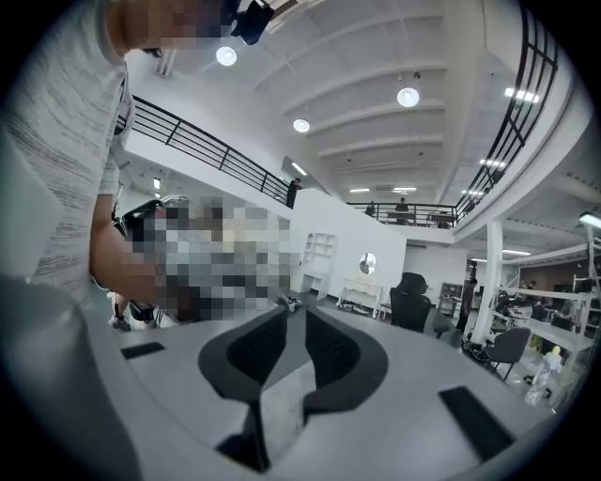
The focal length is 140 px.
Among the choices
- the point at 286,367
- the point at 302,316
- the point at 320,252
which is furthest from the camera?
the point at 320,252

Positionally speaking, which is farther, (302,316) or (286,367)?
(302,316)

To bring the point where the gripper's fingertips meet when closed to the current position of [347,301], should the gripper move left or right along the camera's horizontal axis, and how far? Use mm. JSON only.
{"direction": "right", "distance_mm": 1371}

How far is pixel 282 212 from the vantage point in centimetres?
548.8

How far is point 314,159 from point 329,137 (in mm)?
1379

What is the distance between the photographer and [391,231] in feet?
11.93

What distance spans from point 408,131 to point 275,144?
523.1 centimetres

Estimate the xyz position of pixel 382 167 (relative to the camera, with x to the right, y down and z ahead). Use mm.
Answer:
(4241, -3571, 6150)

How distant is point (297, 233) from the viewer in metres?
5.39

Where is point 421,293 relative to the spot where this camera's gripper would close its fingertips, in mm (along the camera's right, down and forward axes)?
(1138, 464, 914)

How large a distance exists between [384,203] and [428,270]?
3.25 metres

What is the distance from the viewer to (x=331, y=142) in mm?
5742

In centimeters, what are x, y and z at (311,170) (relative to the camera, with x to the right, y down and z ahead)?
(60.6, -337.5, 666.6)

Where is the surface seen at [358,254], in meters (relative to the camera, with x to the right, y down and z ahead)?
(1.757, 0.483, 4.009)

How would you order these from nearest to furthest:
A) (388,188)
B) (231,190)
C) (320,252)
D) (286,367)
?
(286,367) < (231,190) < (320,252) < (388,188)

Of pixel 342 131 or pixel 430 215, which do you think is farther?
pixel 342 131

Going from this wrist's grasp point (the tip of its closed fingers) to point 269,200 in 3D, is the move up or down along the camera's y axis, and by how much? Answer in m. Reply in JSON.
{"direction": "up", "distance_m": 1.400}

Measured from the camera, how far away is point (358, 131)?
4.72m

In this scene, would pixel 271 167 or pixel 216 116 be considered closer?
pixel 216 116

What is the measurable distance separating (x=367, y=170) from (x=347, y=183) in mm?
1806

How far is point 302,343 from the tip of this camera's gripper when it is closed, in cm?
230.6

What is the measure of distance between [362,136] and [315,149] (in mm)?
2423

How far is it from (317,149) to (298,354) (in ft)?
25.60

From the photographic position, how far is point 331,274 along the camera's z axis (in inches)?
168.76

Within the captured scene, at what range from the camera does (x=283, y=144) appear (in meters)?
5.25

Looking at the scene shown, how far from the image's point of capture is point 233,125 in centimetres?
359.8

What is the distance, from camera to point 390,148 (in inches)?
196.36
